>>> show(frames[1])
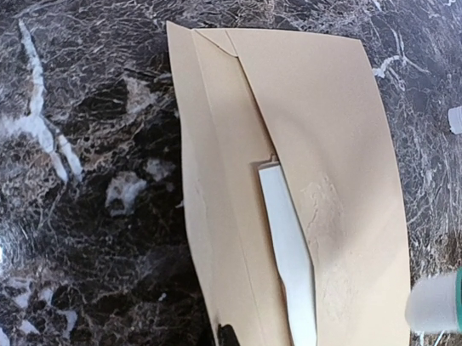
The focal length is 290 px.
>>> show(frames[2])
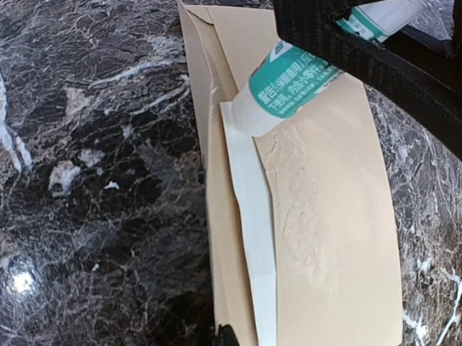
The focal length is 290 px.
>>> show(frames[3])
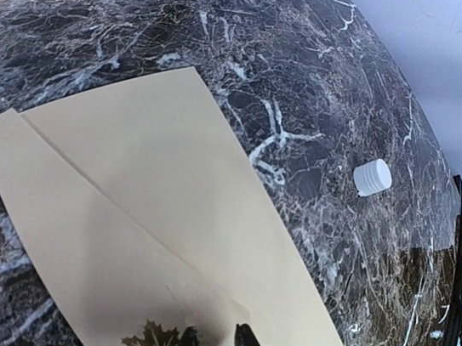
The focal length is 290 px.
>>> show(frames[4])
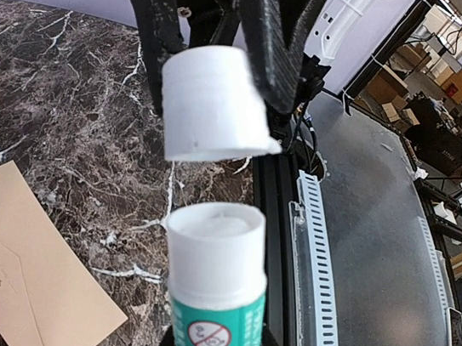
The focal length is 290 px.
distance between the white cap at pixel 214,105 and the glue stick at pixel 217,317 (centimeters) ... 4
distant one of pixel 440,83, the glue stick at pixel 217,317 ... pixel 440,83
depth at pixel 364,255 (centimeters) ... 43
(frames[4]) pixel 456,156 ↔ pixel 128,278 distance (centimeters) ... 395
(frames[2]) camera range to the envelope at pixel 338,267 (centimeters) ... 14
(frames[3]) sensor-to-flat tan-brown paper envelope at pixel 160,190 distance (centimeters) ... 12
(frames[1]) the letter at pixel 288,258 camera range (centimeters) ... 12
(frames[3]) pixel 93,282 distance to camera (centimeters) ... 9
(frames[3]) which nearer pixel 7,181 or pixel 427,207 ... pixel 7,181
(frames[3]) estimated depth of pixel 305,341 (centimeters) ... 14
